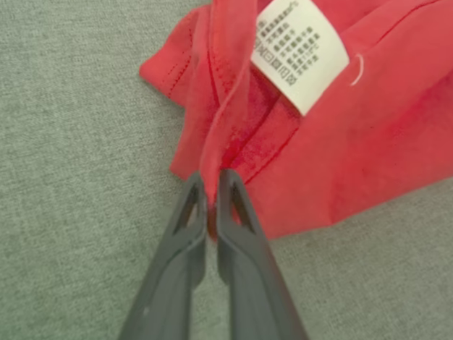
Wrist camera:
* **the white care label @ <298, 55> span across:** 1.4in
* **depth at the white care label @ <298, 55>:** 4.7in
